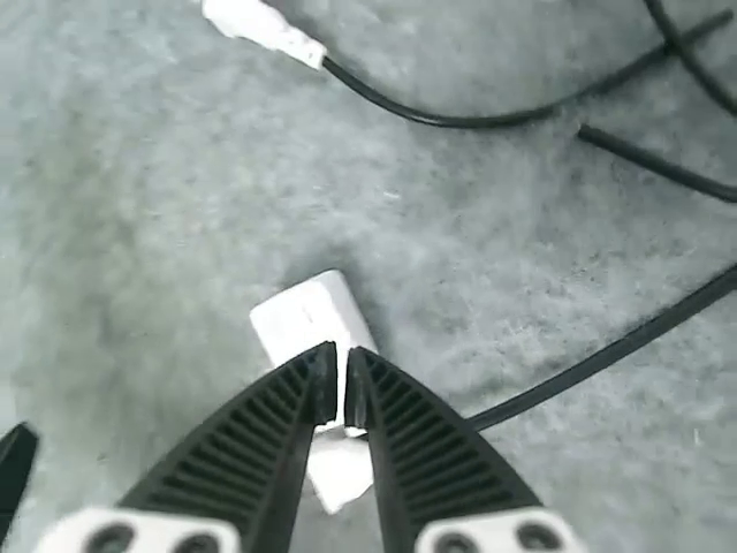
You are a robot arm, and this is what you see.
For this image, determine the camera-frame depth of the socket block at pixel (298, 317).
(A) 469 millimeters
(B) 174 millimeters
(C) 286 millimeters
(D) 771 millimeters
B
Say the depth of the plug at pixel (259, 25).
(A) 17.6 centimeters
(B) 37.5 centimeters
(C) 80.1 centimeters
A
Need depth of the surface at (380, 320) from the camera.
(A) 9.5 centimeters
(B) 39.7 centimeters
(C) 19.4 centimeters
C
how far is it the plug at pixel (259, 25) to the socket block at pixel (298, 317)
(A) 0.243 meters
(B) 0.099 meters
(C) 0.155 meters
B
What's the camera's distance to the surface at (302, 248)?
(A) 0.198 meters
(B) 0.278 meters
A
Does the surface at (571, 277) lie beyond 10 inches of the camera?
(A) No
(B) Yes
A
